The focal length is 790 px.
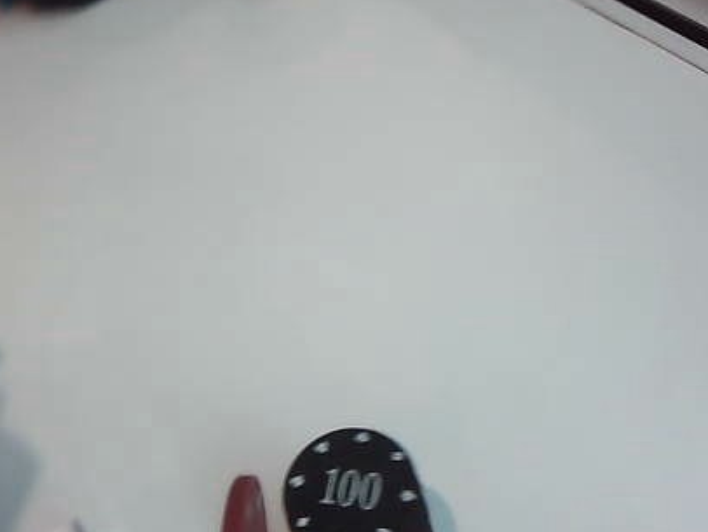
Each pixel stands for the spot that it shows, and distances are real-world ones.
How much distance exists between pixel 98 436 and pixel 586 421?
0.186 m

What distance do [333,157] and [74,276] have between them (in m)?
0.140

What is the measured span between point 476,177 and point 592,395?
0.125m

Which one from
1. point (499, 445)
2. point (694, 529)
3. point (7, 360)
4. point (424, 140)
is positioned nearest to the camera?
point (694, 529)

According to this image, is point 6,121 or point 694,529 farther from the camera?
point 6,121

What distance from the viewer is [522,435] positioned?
28.6 cm

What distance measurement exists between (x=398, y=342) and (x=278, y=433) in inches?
2.37

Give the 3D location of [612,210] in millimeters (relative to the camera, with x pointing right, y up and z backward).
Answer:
(111, 24, -352)

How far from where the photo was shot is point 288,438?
0.299m

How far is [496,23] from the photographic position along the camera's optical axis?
1.507ft

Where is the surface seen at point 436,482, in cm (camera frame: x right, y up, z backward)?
(2.8, -7.5, -27.8)

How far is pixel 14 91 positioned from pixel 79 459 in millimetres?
275

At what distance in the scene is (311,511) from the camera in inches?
8.70

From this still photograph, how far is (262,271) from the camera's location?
1.172ft

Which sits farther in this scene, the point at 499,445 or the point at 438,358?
the point at 438,358

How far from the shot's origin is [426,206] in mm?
369

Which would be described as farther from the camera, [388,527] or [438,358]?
[438,358]

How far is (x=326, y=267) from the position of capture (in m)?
0.352

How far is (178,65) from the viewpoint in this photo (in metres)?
0.477

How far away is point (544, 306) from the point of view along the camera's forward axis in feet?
1.056

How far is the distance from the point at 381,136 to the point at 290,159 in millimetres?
48

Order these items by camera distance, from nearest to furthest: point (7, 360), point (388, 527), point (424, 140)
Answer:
point (388, 527), point (7, 360), point (424, 140)

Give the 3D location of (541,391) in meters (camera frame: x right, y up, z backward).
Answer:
(0.068, -0.046, -0.296)
